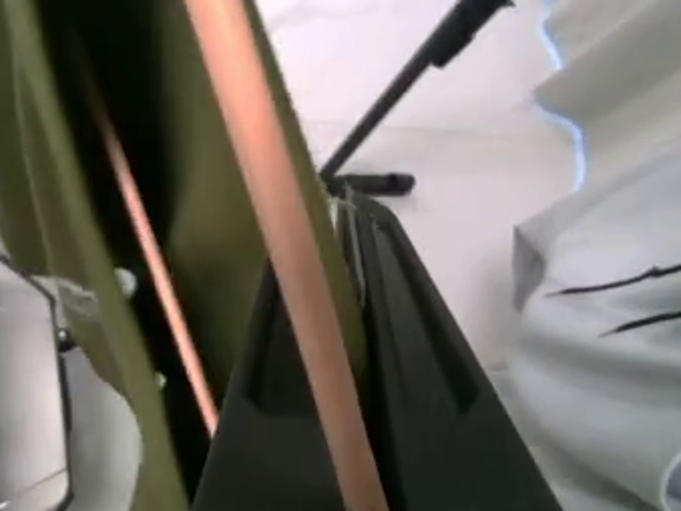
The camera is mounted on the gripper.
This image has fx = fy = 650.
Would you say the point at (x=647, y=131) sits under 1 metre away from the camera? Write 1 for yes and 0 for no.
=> 0
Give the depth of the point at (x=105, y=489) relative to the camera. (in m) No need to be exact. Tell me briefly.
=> Roughly 1.0 metres from the viewpoint.
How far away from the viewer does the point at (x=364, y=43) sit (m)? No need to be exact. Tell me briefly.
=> About 1.4 metres from the camera.
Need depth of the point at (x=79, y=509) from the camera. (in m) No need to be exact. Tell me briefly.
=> I'd say 1.0 metres.
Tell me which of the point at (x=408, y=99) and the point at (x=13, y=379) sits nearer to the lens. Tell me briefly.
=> Pretty sure it's the point at (x=13, y=379).
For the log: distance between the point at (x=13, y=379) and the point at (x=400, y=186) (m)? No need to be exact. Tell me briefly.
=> 0.8 metres or so.
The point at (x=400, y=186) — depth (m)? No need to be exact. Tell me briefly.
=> Depth: 1.3 metres.
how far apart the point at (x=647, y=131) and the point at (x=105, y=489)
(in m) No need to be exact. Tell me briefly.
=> Just about 1.2 metres.
